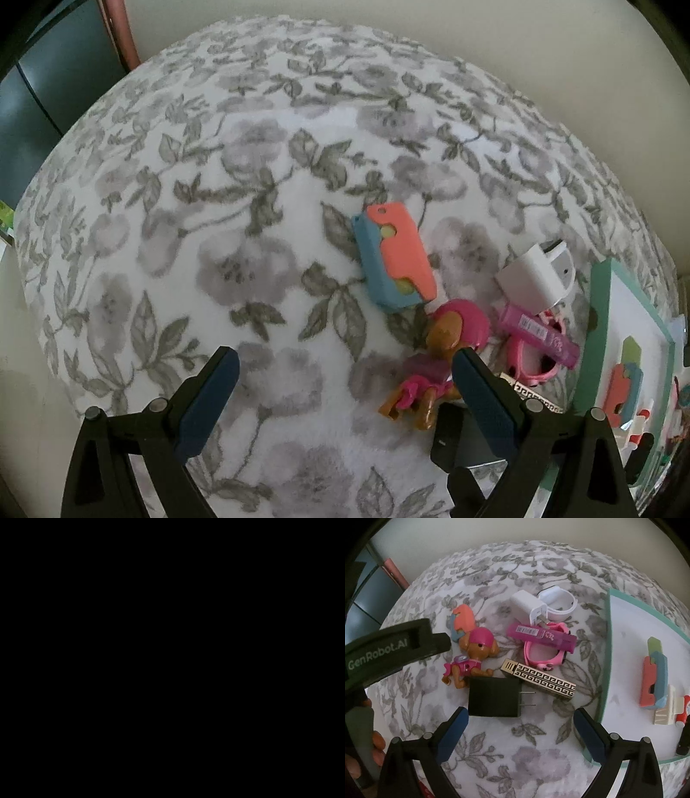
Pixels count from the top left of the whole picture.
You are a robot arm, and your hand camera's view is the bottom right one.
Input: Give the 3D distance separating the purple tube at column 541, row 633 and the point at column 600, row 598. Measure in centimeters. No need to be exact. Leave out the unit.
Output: 14
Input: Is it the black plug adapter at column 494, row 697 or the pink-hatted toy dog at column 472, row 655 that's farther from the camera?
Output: pink-hatted toy dog
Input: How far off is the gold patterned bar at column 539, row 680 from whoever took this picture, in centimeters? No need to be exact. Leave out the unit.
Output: 13
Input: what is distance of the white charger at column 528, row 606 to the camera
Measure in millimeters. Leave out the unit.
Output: 134
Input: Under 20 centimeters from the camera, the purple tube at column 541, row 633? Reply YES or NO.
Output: YES
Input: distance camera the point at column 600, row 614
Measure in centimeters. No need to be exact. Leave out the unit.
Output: 16
